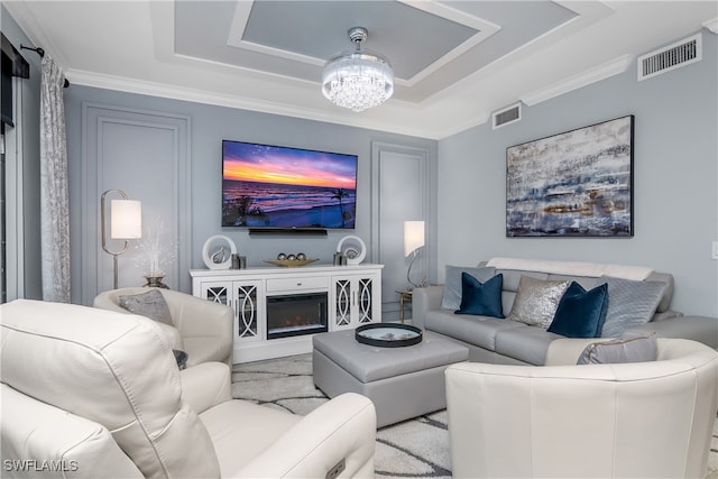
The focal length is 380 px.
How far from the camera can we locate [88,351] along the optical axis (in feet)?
2.20

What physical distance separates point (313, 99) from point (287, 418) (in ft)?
10.6

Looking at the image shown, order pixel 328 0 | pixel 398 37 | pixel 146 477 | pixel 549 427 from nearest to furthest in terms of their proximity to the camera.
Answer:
pixel 146 477, pixel 549 427, pixel 328 0, pixel 398 37

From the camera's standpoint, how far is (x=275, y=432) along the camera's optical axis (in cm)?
134

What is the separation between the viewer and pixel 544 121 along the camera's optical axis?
143 inches

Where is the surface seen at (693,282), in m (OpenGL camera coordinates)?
(2.31, -0.29, -2.60)

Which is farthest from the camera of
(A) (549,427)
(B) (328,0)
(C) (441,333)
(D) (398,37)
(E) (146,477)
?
(C) (441,333)

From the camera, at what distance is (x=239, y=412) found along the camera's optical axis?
151cm

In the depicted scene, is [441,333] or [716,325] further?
[441,333]

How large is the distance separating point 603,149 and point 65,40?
13.8 feet

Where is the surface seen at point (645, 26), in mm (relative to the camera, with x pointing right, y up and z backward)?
(1897, 1411, -2492)

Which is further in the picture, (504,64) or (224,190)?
(224,190)

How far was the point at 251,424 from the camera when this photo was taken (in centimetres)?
140

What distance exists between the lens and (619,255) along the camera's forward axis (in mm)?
3041

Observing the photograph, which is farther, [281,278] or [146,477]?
[281,278]

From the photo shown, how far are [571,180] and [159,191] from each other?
12.4ft

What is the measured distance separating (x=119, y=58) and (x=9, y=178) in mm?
1293

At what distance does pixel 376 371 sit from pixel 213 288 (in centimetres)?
189

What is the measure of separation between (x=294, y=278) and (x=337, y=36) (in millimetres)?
2122

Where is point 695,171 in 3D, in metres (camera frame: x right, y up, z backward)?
(2.33, 0.47, -2.61)

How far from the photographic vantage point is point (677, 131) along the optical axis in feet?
8.85

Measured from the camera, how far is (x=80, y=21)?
249 centimetres

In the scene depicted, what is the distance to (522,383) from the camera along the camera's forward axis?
3.85 feet
